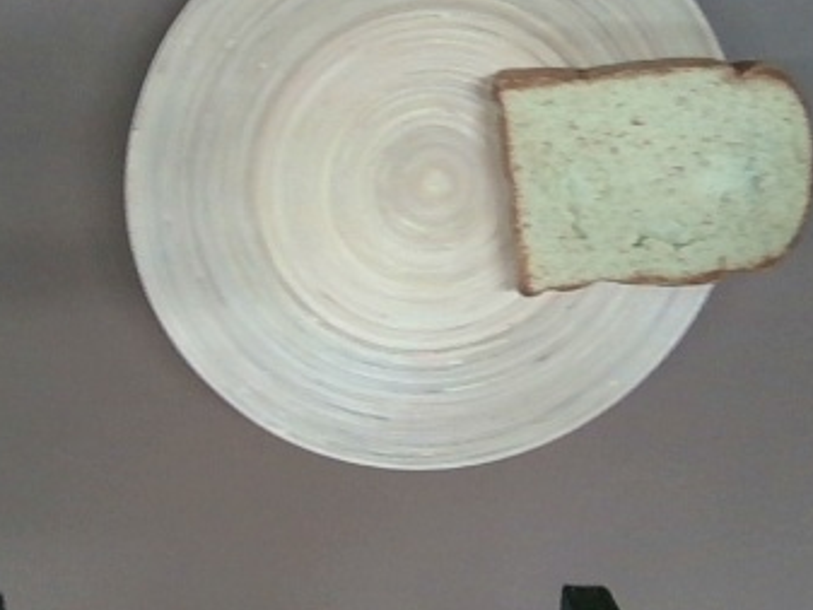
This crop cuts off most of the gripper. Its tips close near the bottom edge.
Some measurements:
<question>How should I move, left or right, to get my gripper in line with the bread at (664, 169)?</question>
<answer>right</answer>
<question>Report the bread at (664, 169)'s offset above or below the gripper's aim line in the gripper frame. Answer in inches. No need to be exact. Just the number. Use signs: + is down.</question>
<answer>-3</answer>
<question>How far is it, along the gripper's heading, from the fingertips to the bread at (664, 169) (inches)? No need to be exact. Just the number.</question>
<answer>11</answer>
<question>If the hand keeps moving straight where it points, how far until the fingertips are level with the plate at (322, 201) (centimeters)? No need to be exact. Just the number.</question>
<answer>33</answer>
